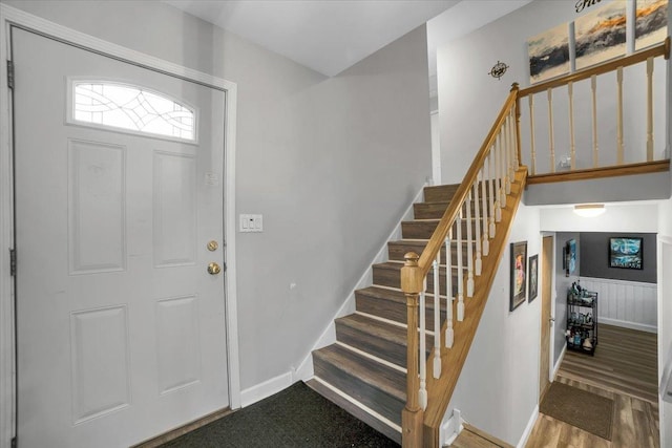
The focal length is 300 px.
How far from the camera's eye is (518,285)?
2611mm

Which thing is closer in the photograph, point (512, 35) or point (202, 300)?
point (202, 300)

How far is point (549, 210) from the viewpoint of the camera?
345 cm

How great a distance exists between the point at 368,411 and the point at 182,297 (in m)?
1.34

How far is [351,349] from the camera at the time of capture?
2.28m

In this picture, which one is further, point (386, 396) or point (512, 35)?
point (512, 35)

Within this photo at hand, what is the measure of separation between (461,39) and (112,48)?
444 cm

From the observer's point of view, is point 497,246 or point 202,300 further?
point 497,246

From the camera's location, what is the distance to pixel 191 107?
70.8 inches

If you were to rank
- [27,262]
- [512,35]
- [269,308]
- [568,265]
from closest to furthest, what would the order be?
[27,262] → [269,308] → [512,35] → [568,265]

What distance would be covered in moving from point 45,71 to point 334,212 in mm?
1880

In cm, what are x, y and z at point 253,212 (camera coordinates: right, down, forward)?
(-56, -8, 202)

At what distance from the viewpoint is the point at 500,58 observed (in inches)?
154

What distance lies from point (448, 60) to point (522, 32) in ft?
3.24

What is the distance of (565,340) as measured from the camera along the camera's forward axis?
16.6 feet

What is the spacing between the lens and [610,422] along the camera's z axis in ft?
11.0

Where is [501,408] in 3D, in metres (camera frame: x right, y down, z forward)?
(1.36, 1.52, 2.44)

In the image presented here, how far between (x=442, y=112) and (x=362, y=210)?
2.69 meters

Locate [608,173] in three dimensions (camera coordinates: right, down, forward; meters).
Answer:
(2.07, -0.38, 2.25)

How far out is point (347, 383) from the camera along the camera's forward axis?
2.01 metres

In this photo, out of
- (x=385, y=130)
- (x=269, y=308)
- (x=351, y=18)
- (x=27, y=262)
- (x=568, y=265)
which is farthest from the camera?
(x=568, y=265)

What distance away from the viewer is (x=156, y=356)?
167 centimetres

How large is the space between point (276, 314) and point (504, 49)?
14.2 feet
